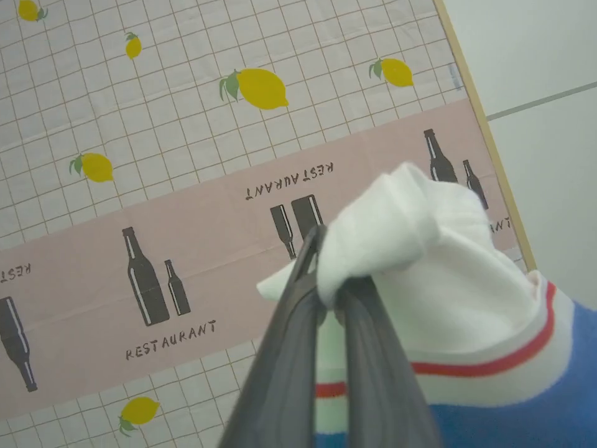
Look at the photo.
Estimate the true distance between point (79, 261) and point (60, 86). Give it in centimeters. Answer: Approximately 33.4 centimeters.
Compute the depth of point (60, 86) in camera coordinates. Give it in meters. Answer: Roughly 0.580 meters.
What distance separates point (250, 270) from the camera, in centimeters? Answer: 58.2 centimeters from the camera.
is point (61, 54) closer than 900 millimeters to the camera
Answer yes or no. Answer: Yes
